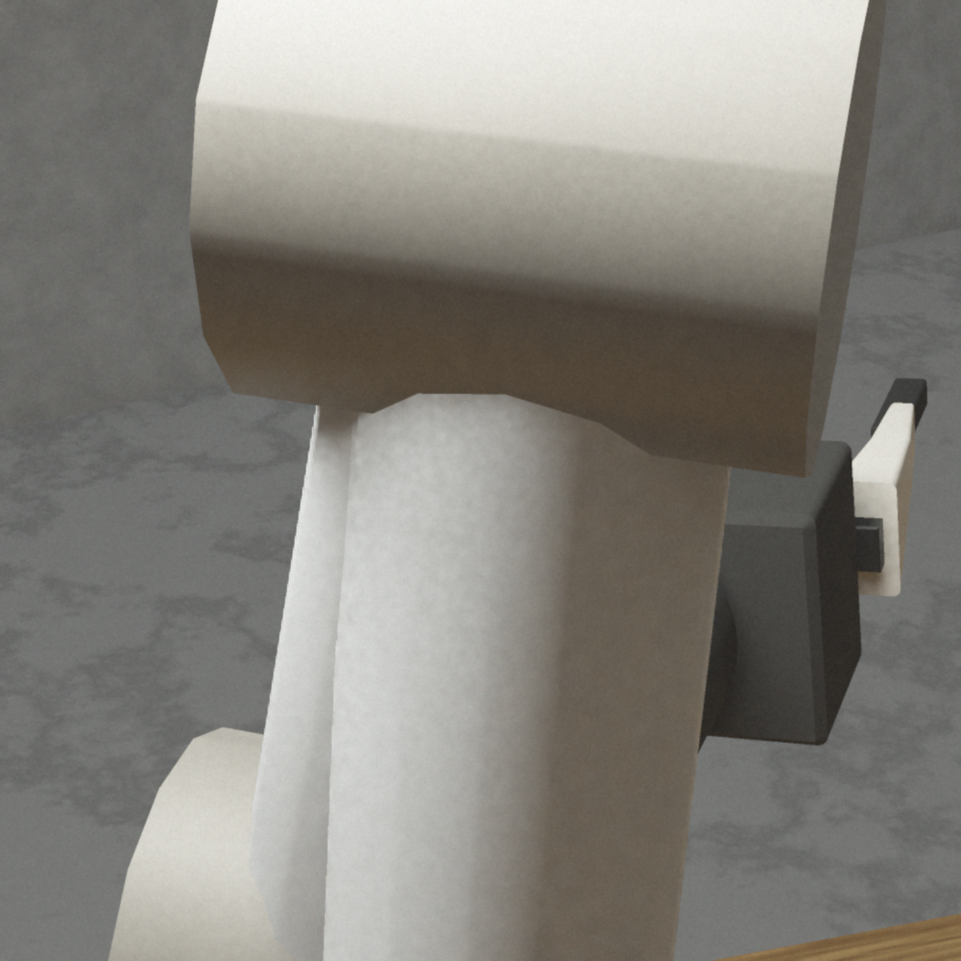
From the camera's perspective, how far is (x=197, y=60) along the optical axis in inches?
117.27

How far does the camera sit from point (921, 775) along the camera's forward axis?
234.0cm

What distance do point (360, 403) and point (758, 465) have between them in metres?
0.051

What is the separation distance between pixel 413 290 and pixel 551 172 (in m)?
0.022

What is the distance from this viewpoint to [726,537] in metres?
0.443

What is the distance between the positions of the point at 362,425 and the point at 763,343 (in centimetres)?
5.9

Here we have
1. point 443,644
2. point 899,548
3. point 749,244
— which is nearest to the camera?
point 749,244

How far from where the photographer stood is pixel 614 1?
23.0cm

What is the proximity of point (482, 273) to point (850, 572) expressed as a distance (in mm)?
261

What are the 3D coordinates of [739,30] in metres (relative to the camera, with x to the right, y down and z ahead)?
(0.029, -0.051, 0.226)

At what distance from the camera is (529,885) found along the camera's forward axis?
0.272 meters

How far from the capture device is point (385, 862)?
0.278 meters

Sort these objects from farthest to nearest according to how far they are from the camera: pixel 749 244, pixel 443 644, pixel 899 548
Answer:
1. pixel 899 548
2. pixel 443 644
3. pixel 749 244

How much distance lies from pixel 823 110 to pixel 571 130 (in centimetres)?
2.8

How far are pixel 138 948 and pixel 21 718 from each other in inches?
82.95

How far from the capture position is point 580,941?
27.8 centimetres

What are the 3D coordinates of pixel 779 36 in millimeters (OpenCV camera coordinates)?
(33, -50, 225)

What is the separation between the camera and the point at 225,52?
236 mm

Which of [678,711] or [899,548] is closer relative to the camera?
[678,711]

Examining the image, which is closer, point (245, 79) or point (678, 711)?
point (245, 79)

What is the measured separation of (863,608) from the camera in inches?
105.36

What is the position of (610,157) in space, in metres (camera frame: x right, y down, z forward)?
(0.015, -0.036, 0.226)

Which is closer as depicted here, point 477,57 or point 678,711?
point 477,57
